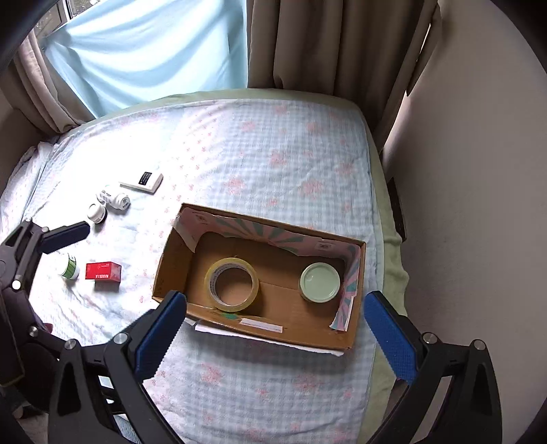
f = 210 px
3D distance between the spot at pixel x=247, y=91 and the spot at pixel x=287, y=116 ... 21 centimeters.
estimated depth of the spot at pixel x=247, y=91 ... 61 centimeters.
the spot at pixel x=386, y=131 to the spot at pixel x=386, y=85 depth separation ... 15 centimeters.
